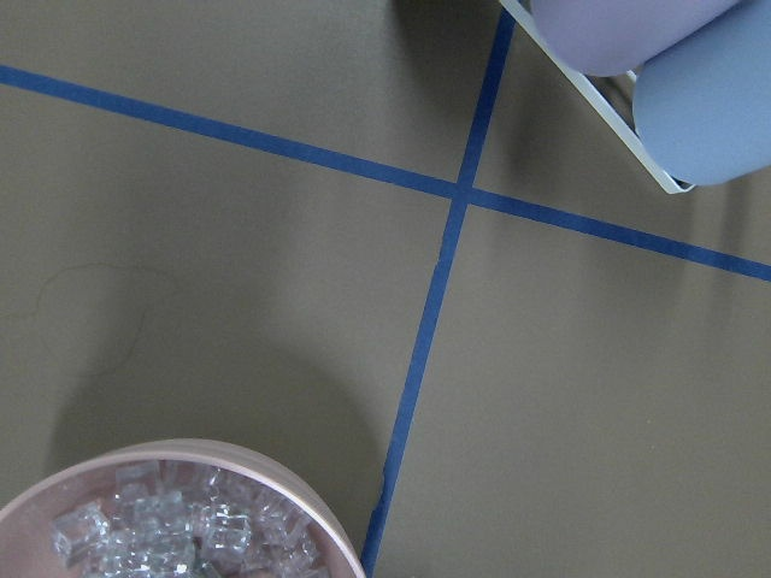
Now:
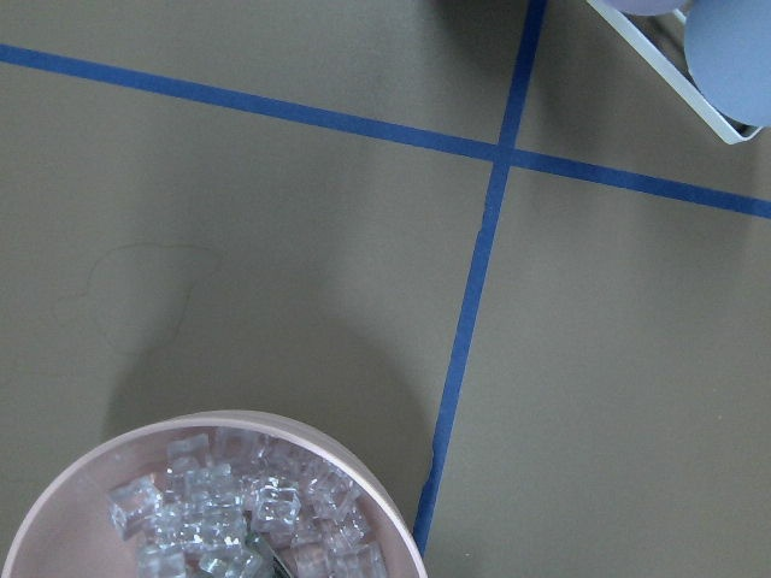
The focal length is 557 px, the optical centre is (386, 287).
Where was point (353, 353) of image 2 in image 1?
[309, 380]
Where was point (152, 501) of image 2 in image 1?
[98, 528]
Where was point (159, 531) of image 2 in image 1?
[105, 559]
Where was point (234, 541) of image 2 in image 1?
[182, 568]
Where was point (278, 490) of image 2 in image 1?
[230, 518]
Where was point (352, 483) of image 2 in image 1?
[302, 511]
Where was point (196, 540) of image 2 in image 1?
[143, 568]
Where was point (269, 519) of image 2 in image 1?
[219, 547]
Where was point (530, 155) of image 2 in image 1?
[488, 195]
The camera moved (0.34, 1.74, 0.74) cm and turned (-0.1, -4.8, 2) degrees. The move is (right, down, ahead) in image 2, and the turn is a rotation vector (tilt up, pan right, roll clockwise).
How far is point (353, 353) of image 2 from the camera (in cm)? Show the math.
In image 1: (309, 380)
Lens distortion: small
With the camera's turn undone = (309, 380) rotated by (0.1, 4.8, -2) degrees = (359, 380)
Shift in y = 380 - 353 = 27 px
Pixels from centre = 380 - 287 = 93 px
Depth = (focal length × move down - pixels from centre × move ahead) / shift = (557 × 1.74 - 93 × 0.74) / 27 = (969.18 - 68.82) / 27 = 900.36 / 27 = 33.3 cm
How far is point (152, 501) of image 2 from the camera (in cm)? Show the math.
In image 1: (98, 528)
Lens distortion: small
With the camera's turn undone = (98, 528) rotated by (0.1, 4.8, -2) degrees = (163, 527)
Shift in y = 527 - 501 = 26 px
Pixels from centre = 527 - 287 = 240 px
Depth = (focal length × move down - pixels from centre × move ahead) / shift = (557 × 1.74 - 240 × 0.74) / 26 = (969.18 - 177.6) / 26 = 791.58 / 26 = 30.4 cm
